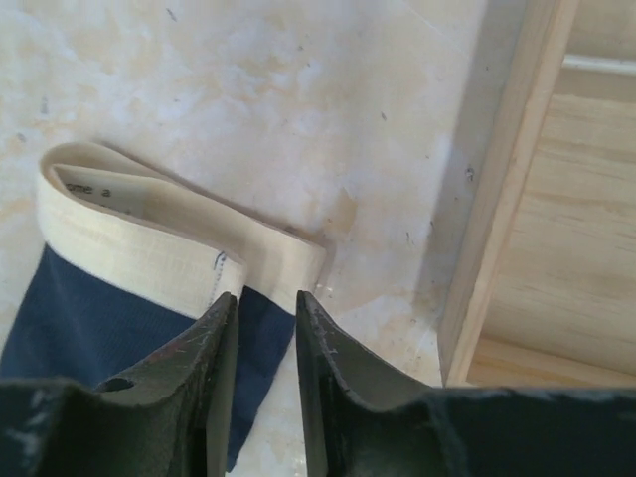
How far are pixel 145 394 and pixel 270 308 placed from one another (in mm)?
153

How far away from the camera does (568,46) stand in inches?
6.76

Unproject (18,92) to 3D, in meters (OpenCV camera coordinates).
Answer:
(-0.169, -0.082, 0.227)

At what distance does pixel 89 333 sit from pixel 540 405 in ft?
0.747

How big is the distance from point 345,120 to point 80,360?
0.193m

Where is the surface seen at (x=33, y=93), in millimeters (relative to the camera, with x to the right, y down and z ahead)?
(-159, -81, 225)

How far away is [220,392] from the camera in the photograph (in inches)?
3.57

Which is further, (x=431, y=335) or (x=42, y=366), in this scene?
(x=42, y=366)

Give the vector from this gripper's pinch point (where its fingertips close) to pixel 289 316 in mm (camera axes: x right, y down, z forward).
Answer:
(3, 18, 68)

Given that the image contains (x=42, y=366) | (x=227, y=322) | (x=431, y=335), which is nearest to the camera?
(x=227, y=322)

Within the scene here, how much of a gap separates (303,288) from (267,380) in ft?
0.184

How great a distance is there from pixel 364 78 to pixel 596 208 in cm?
10.8

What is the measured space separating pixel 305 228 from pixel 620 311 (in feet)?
0.448

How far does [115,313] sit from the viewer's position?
0.677 ft

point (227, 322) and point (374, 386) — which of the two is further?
point (227, 322)

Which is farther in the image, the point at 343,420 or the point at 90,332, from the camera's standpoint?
the point at 90,332

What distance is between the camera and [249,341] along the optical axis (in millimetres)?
220

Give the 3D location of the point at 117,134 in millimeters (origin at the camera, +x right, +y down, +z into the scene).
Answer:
(-107, -55, 219)

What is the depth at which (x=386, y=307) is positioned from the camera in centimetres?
20.9

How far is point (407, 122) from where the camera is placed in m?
0.190

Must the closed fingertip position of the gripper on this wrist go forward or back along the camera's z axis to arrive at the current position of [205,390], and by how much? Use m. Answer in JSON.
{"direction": "back", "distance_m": 0.074}

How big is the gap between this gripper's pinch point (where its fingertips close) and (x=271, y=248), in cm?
6.5

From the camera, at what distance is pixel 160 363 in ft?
0.270

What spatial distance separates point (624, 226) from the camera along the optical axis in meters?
0.180

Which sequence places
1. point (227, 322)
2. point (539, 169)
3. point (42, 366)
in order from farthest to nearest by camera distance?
point (42, 366) → point (539, 169) → point (227, 322)

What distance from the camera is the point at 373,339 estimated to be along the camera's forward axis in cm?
21.3

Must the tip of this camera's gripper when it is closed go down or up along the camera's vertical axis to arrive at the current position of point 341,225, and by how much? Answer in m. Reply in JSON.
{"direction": "up", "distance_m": 0.028}
